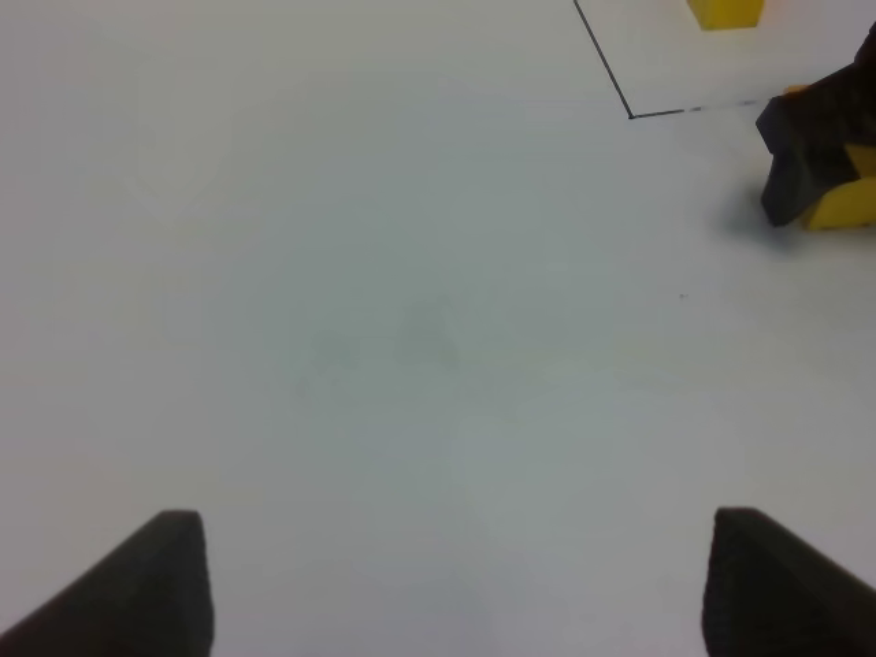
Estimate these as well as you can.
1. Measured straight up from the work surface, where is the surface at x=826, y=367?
0.0 inches
